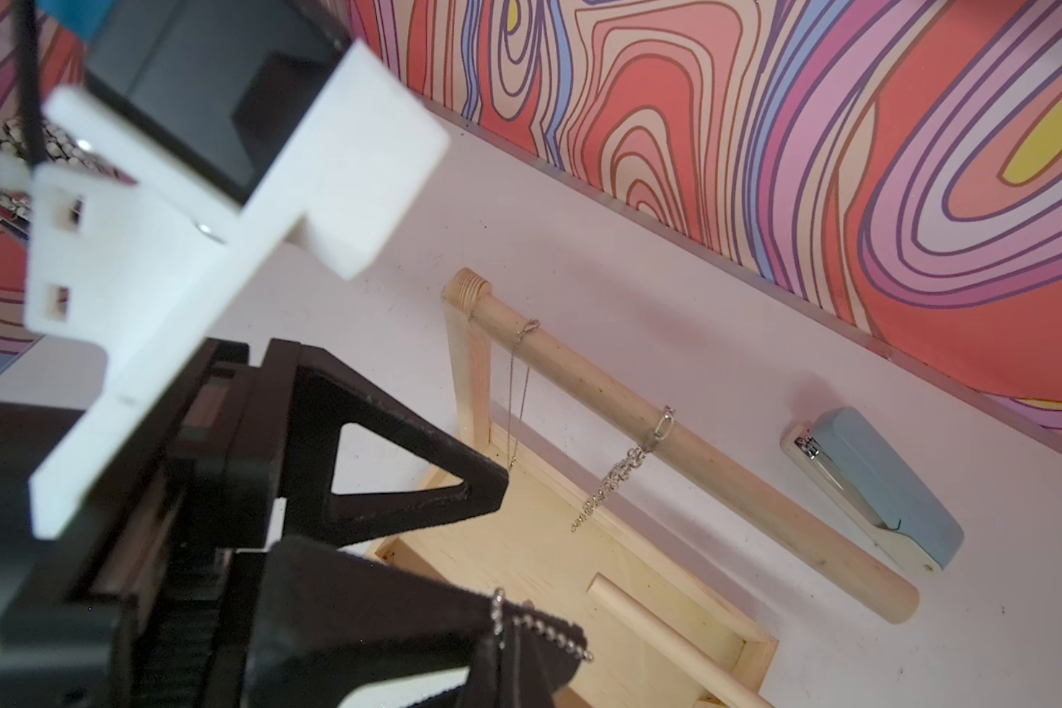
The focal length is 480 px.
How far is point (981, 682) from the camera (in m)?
0.41
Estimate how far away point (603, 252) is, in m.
0.57
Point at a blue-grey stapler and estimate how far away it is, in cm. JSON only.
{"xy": [838, 446], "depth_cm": 42.9}
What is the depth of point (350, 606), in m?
0.08
